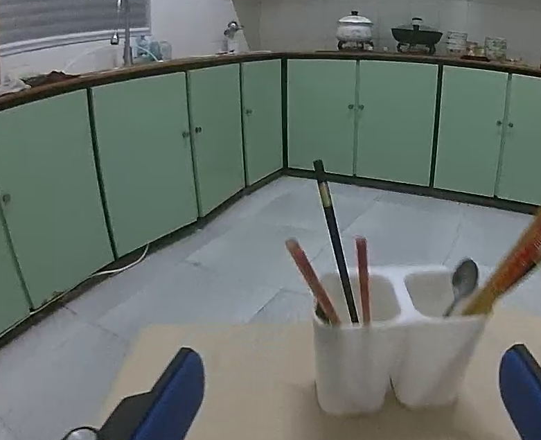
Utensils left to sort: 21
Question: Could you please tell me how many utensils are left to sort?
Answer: 21 utensils

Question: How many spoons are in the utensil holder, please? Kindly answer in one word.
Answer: One

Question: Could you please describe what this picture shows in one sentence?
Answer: A white utensil holder with chopsticks and a spoon stands on a light tabletop in a kitchen, with green cabinets and cookware on the counter behind it.

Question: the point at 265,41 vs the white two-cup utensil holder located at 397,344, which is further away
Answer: the point at 265,41

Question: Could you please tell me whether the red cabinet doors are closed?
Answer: The cabinet doors are green, and closed.

